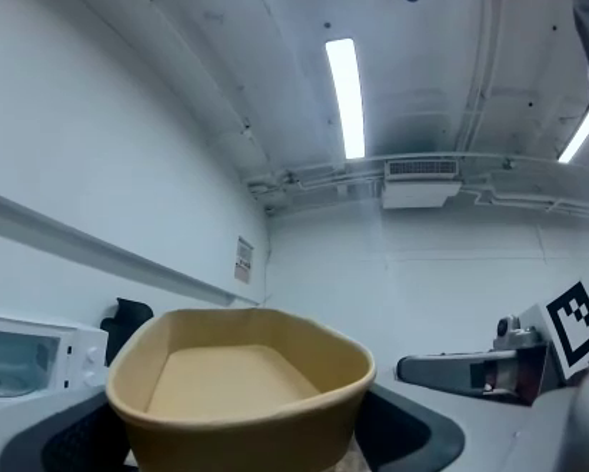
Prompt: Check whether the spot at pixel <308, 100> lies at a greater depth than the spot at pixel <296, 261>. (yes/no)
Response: no

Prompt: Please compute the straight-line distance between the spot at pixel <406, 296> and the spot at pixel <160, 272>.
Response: about 2.98 m

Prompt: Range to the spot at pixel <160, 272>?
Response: about 1.57 m

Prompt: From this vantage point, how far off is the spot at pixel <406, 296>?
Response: about 2.81 m

